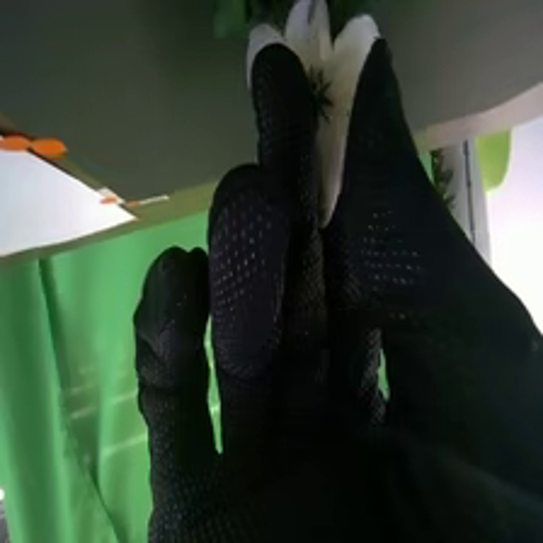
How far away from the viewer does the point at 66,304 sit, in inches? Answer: The depth is 42.1 in.
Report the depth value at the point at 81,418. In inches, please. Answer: About 42.8 in from the camera.
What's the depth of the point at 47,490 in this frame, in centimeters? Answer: Maybe 108.1 cm.
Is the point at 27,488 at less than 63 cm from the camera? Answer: no
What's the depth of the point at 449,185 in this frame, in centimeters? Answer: I'd estimate 239.7 cm.
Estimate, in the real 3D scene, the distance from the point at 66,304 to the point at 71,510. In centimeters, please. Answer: Roughly 47.4 cm in a straight line.
